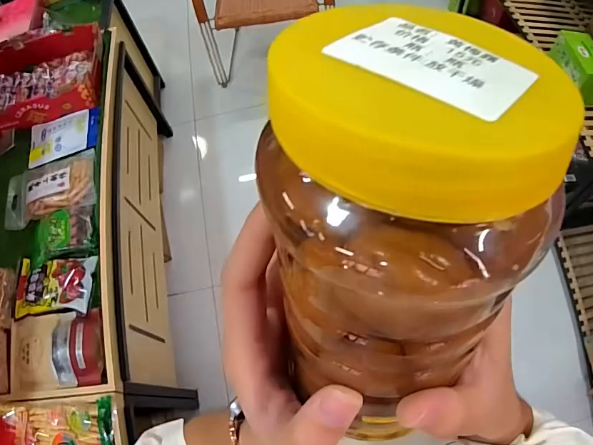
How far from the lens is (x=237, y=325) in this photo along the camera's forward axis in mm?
171

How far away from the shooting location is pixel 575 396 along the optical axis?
1389 millimetres

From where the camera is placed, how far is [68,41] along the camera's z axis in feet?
3.998

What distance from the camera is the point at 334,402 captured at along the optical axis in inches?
5.36

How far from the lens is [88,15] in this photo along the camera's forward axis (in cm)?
143.4
